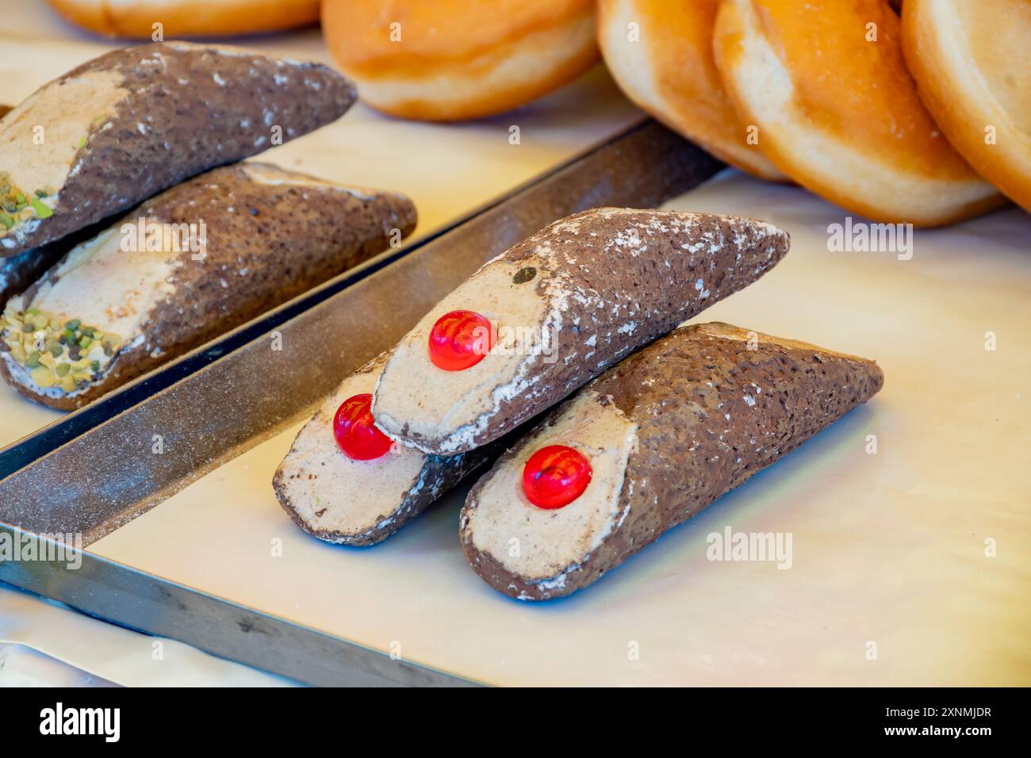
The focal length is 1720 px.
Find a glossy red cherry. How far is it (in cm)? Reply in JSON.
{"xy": [556, 476], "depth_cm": 49.9}
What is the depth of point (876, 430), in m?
0.586
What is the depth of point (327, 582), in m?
0.515
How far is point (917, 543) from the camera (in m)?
0.527
